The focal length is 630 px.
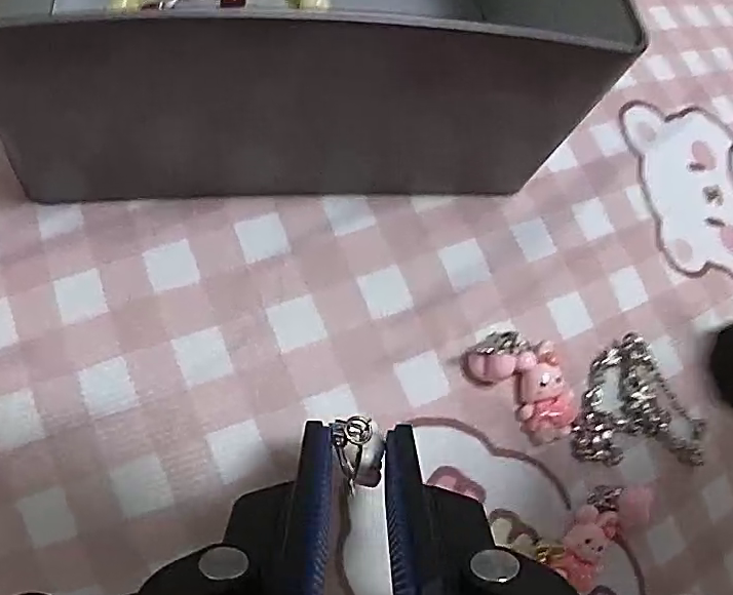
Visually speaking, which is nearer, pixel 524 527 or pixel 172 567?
pixel 172 567

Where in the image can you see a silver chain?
[639,409]

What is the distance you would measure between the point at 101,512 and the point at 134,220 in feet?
0.238

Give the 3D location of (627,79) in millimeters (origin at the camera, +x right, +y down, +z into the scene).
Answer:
(98, -81, 211)

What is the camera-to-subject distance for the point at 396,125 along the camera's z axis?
0.452 ft

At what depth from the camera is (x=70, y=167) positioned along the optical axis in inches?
5.28

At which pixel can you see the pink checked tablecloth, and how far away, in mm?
(110, 331), 142 mm

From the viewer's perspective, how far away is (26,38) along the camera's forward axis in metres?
0.093

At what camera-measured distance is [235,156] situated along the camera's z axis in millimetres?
142

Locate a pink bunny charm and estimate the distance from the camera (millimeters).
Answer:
(535,384), 161 millimeters

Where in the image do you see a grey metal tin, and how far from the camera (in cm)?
[294,128], 13.4 cm

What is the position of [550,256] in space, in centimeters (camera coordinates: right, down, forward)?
(5.3, -1.2, 17.7)

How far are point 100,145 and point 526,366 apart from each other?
11.8 cm

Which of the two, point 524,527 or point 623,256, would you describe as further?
point 623,256

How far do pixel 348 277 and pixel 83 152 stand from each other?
0.072 meters

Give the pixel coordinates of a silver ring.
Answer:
(355, 439)

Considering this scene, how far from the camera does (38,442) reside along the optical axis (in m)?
0.129

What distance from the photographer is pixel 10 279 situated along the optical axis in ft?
0.457

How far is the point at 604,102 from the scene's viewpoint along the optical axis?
0.666 feet

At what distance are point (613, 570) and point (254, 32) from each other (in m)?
0.156

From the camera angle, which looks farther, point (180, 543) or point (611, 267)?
point (611, 267)

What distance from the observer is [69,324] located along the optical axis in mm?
140
